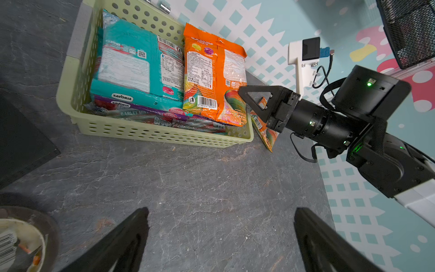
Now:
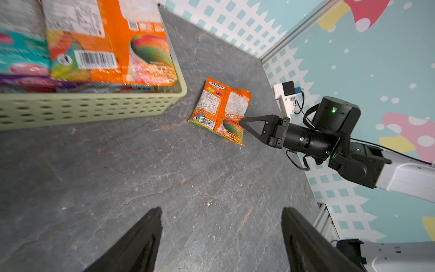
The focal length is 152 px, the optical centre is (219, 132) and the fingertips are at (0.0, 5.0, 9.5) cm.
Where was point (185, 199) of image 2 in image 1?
[230, 225]
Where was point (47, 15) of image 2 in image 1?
[188, 73]
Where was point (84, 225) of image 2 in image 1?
[168, 220]
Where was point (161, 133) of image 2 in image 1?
[222, 163]
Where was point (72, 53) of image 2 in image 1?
[196, 97]
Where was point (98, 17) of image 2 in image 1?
[211, 76]
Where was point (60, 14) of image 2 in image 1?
[194, 73]
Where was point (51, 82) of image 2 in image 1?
[176, 115]
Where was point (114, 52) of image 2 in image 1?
[216, 99]
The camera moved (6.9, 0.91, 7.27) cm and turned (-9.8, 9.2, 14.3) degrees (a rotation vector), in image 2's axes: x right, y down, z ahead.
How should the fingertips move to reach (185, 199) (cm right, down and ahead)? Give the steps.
Match in image 1: (230, 225)
Lens distortion: small
With the camera's turn undone = (230, 225) rotated by (9.8, -9.2, -14.3) degrees = (223, 190)
Disparity in x = 223 - 185 = 38 px
Pixels from centre = 223 - 219 = 4 px
Depth = (focal length * move right - pixels from centre * move ahead) / disparity = (152 * 6.9 - 4 * 7.27) / 38 = (1048.8 - 29.08) / 38 = 1019.72 / 38 = 26.8 cm
Right of the camera ~ -6.0 cm
Down from the camera ~ 11.0 cm
From the fingertips = (right, down, depth) - fingertips = (-6.0, 11.0, 26.8) - (0.0, 5.0, 9.5) = (-6.0, 6.0, 17.3) cm
If I closed now, would that point be between the fingertips? no
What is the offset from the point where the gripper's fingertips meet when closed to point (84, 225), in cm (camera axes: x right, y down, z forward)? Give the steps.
Match in image 1: (168, 220)
Lens distortion: small
With the camera's turn undone = (168, 220) rotated by (9.8, -9.2, -14.3) degrees = (165, 204)
Disparity in x = 165 - 84 = 81 px
Pixels from centre = 165 - 219 = -54 px
Depth = (focal length * move right - pixels from centre * move ahead) / disparity = (152 * 6.9 - (-54) * 7.27) / 81 = (1048.8 - (-392.58)) / 81 = 1441.38 / 81 = 17.8 cm
Right of the camera ~ -15.8 cm
Down from the camera ~ 10.2 cm
From the fingertips = (right, down, depth) - fingertips = (-15.8, 10.2, 17.8) - (0.0, 5.0, 9.5) = (-15.8, 5.2, 8.3) cm
If I closed now, would that point be between the fingertips? no
